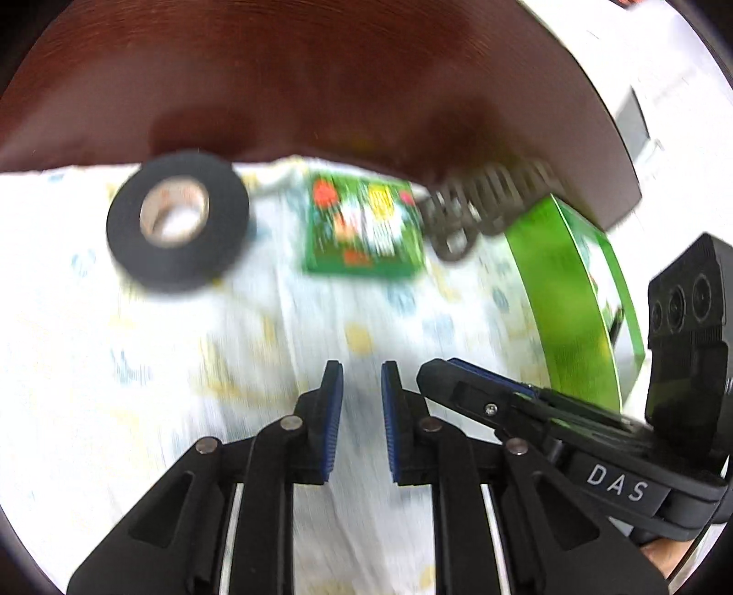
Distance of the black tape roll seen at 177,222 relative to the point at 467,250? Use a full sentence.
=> The Euclidean distance from the point at 467,250 to the black tape roll seen at 177,222 measures 18.6 centimetres.
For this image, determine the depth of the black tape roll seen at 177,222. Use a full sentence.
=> Seen from the camera, the black tape roll seen at 177,222 lies at a depth of 12.0 centimetres.
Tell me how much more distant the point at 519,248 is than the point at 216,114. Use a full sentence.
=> Along the optical axis, the point at 519,248 is offset behind the point at 216,114 by 15.5 centimetres.
